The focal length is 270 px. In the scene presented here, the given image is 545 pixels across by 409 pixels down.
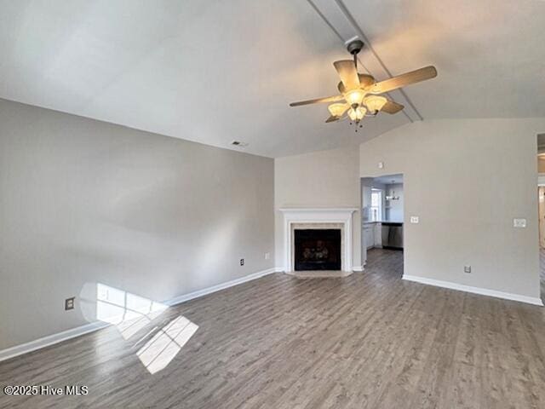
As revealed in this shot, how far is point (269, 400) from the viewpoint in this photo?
1.95m

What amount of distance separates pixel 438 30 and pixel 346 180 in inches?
142

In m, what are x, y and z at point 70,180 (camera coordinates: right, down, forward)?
(-2.19, -0.26, 2.90)

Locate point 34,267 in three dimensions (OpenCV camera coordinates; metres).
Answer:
(-2.36, 0.62, 2.66)

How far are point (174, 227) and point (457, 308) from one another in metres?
4.11

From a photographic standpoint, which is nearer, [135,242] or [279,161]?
[135,242]

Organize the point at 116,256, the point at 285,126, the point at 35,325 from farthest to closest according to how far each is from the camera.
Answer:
the point at 285,126, the point at 116,256, the point at 35,325

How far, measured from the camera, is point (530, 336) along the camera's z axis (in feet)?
9.44

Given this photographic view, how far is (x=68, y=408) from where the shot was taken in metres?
1.89

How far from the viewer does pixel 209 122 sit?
3.60 m

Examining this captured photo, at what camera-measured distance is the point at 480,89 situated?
3.24m

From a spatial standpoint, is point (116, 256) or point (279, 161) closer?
point (116, 256)

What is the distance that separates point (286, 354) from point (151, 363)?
1.24 metres

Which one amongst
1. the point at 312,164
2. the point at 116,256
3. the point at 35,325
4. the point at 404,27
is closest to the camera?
the point at 404,27

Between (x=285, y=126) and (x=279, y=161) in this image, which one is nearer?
(x=285, y=126)

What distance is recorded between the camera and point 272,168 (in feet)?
18.6

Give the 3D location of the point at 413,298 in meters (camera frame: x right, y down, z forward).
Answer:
(2.13, 1.42, 4.05)

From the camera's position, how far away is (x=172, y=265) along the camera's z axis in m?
3.86

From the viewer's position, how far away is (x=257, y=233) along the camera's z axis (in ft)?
17.4

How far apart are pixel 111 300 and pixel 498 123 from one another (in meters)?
5.98

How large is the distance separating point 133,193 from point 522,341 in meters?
4.68

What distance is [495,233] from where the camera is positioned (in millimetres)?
4164

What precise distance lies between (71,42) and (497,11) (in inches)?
123
